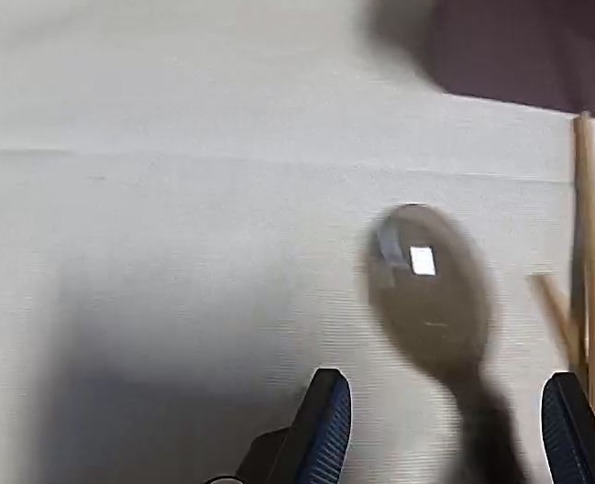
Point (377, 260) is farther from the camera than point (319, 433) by 6.5 centimeters.
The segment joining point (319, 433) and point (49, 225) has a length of 12.0 centimeters.
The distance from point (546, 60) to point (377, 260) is 9.5 centimeters.
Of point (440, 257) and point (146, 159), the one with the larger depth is point (146, 159).
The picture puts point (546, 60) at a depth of 17.7 centimeters.
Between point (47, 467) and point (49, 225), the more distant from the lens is point (49, 225).
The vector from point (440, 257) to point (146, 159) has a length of 10.1 centimeters.
